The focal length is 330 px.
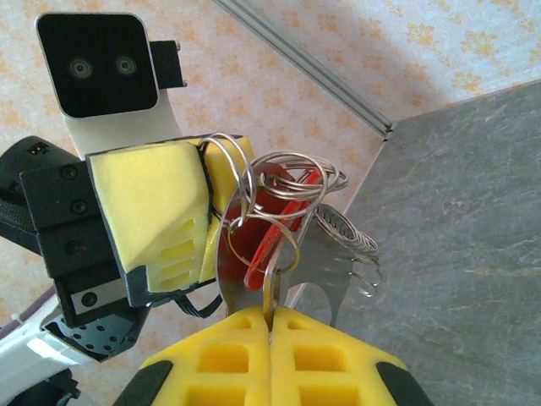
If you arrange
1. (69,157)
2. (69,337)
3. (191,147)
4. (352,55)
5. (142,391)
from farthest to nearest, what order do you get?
(352,55)
(69,337)
(69,157)
(191,147)
(142,391)

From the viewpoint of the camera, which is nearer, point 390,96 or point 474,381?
point 474,381

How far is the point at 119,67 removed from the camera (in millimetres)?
145

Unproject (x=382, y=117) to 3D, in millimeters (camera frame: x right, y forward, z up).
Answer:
(283, 858, 216)

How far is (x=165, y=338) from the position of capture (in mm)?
767

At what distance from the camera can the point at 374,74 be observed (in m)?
0.730

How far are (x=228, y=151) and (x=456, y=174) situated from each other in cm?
54.9

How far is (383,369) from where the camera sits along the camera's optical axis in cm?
6.1

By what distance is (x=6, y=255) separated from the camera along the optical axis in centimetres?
66.1

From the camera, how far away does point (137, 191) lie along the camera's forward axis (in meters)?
0.086

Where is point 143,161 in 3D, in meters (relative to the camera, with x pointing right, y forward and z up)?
(-0.034, 0.085, 0.010)

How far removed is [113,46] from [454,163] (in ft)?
1.827

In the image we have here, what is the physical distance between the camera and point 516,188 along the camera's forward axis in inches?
16.90

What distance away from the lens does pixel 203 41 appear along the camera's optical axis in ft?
2.448

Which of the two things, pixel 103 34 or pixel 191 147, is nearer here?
pixel 191 147

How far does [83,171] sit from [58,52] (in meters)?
0.049

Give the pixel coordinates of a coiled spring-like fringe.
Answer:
[351, 236]

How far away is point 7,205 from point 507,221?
505mm

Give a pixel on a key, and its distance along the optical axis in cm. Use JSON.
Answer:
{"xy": [272, 222], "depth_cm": 9.9}
